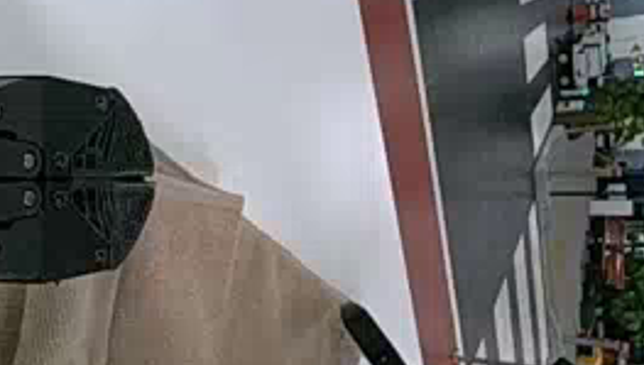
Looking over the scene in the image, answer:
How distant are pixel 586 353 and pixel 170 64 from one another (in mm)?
9487

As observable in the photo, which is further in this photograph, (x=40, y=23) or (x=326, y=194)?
(x=326, y=194)

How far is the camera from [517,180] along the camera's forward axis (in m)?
5.584

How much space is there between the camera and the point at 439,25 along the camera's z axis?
351.0cm

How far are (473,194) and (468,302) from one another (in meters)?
0.822

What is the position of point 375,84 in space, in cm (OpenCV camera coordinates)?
(26.6, -48.3, 261.4)

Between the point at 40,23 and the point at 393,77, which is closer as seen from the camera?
the point at 40,23

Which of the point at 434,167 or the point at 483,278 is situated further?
the point at 483,278

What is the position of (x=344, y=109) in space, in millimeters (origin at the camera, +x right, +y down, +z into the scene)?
(25, -84, 605)

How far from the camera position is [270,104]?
49.1 cm

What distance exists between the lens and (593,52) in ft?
27.521

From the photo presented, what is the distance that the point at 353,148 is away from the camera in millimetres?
623

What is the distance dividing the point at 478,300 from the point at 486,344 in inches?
17.06

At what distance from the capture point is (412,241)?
2.974 metres

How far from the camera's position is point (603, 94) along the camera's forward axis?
8.370m

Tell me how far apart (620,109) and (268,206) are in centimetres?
891.9

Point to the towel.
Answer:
(179,317)

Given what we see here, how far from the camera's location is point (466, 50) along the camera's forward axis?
403.2cm
